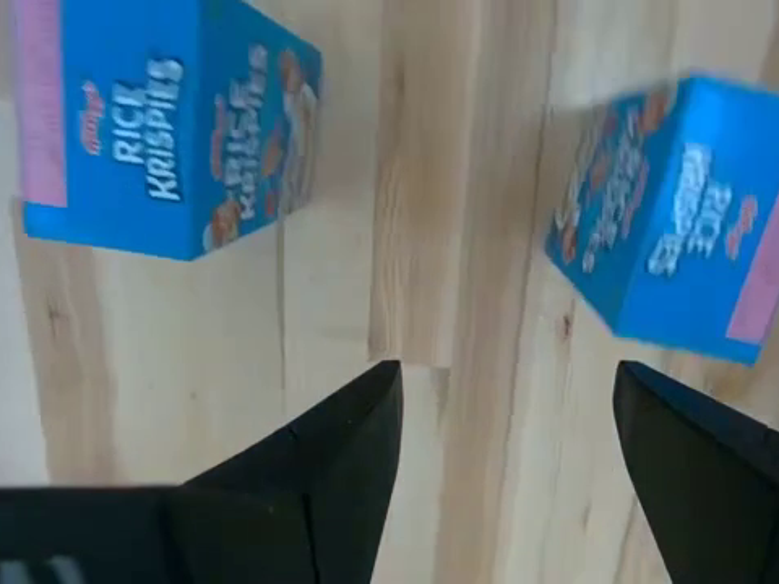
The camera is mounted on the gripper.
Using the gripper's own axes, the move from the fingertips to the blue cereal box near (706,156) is 52 mm right, 42 mm up and 41 mm forward.
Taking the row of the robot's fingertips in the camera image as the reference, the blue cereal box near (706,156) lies above it.
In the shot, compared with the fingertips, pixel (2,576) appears lower.
